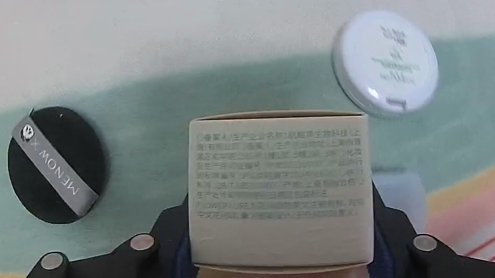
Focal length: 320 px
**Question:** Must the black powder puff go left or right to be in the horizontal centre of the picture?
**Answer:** right

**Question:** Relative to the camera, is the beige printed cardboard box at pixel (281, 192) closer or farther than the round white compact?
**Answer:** closer

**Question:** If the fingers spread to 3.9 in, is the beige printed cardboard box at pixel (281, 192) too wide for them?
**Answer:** no

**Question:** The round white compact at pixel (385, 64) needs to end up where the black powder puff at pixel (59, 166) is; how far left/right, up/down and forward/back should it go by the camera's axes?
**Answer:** 6 in left, then 2 in down, then 1 in back

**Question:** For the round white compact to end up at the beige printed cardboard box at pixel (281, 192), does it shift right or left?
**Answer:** left

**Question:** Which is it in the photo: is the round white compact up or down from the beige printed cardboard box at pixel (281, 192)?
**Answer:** up

